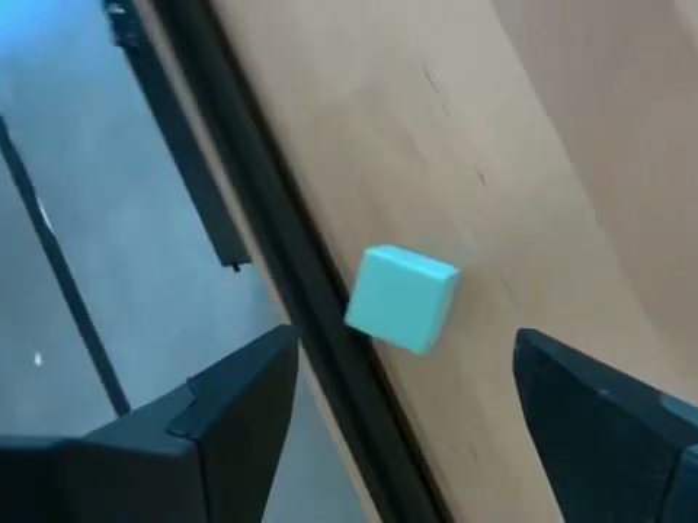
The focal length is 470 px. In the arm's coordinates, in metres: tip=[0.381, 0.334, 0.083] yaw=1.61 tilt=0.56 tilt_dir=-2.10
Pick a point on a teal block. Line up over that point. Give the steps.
Teal block: pixel (404, 285)
Going straight down, the gripper lands at: (486, 307)
Offset right in the picture: about -0.022 m
Offset up in the picture: about 0.010 m
Picture right, in the arm's axes = (cos(yaw), sin(yaw)) = (cos(1.61), sin(1.61)) = (-0.039, 0.999)
Picture up, in the arm's axes = (-sin(yaw), cos(yaw)) = (-0.999, -0.039)
Move = offset right * picture right + offset up * picture up = -0.022 * (-0.039, 0.999) + 0.010 * (-0.999, -0.039) = (-0.009, -0.022) m
New position = tip + move = (0.381, 0.334) + (-0.009, -0.022) = (0.372, 0.312) m
Length of the move = sqrt((-0.009)^2 + (-0.022)^2) = 0.024 m
Lined up before the move (within 0.02 m)? 0.024 >= 0.02, so no
